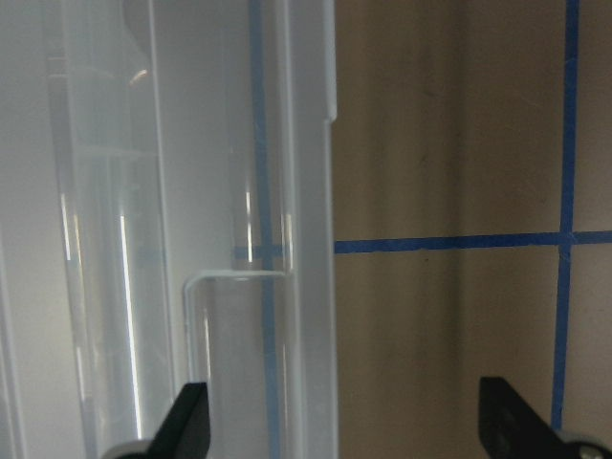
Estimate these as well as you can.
[request] Estimate the distance between the camera and the spot at pixel column 575, row 173. Report lengths in centimeters.
[reply] 34 cm
[request] Are the camera and the spot at pixel column 493, row 372 more than 50 cm apart?
[reply] No
[request] camera to the spot at pixel column 540, row 335 distance pls
Report lengths in centimeters.
[reply] 36 cm
[request] Is the camera more than 20 cm away from the spot at pixel column 596, row 63?
[reply] Yes
